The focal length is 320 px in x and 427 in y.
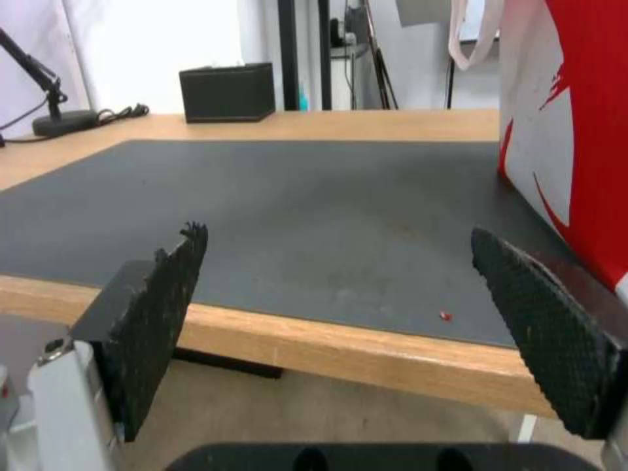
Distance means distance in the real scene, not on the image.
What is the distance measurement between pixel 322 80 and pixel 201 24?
725mm

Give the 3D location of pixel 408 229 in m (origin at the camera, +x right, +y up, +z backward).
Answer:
(0.098, 0.005, -0.341)

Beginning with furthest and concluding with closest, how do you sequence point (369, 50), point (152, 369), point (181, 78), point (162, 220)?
1. point (369, 50)
2. point (181, 78)
3. point (162, 220)
4. point (152, 369)

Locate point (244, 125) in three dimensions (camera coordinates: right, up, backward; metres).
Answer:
(-0.171, 0.196, -0.755)

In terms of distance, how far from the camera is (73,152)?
2.231ft

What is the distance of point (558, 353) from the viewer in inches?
3.38

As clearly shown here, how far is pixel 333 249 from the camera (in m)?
0.320

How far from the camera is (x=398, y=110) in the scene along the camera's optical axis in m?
0.761

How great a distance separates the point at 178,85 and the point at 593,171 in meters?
0.966

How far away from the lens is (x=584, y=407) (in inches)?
3.05

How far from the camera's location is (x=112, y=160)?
1.965ft

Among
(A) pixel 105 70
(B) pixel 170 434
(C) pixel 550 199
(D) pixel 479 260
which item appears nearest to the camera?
(D) pixel 479 260

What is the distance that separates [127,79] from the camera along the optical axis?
954mm

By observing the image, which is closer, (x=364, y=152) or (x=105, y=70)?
(x=364, y=152)

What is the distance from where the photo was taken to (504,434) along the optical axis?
1.040m

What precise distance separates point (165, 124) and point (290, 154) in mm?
460

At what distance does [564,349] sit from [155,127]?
902 mm

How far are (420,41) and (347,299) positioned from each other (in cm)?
296.2

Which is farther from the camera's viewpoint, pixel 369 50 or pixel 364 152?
pixel 369 50

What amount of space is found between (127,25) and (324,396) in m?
1.106

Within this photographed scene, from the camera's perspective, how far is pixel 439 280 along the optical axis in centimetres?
27.1

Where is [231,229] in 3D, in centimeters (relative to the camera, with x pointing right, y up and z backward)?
(-9.7, 0.5, -36.5)

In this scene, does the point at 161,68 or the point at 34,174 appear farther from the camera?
the point at 161,68
